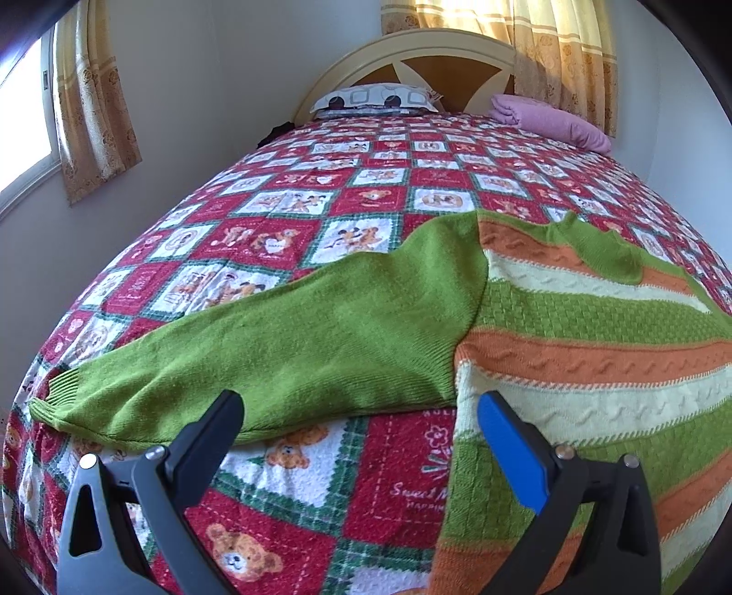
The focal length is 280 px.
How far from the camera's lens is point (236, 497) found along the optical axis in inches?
4.12

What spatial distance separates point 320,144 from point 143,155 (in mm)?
999

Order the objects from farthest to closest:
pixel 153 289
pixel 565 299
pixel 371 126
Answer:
pixel 371 126, pixel 153 289, pixel 565 299

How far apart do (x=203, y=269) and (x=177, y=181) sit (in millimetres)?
1340

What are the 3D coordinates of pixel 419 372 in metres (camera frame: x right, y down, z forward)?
(0.032, 0.032, 0.140)

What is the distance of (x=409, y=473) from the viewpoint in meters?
0.112

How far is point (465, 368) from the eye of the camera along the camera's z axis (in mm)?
123

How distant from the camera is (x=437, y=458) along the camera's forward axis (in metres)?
0.115

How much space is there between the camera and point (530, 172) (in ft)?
1.289

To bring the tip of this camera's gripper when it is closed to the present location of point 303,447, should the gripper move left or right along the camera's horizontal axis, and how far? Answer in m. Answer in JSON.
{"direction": "left", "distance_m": 0.026}

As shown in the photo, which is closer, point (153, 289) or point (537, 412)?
point (537, 412)

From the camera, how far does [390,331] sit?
15.7 centimetres

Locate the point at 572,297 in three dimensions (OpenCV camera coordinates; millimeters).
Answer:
(163, -11, 166)

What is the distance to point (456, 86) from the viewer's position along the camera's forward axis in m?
1.013

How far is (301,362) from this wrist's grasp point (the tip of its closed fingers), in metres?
0.041

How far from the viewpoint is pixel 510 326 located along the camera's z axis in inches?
6.08

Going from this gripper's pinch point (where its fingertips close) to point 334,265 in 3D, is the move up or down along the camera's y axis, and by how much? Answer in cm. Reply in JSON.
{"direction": "up", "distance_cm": 7.0}

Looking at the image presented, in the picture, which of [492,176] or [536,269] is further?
[492,176]

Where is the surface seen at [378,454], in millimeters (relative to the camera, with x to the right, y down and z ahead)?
(10, 67, 120)

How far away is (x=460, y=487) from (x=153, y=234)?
488 millimetres

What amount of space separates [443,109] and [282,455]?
1.547 metres

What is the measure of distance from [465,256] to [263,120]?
5.718 ft

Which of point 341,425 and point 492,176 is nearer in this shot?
point 341,425

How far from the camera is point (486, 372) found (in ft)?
0.422

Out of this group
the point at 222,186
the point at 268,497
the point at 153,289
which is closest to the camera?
the point at 268,497

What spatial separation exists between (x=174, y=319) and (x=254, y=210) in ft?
0.637

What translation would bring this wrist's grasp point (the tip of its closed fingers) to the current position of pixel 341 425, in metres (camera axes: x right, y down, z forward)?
(-0.007, 0.022, 0.002)
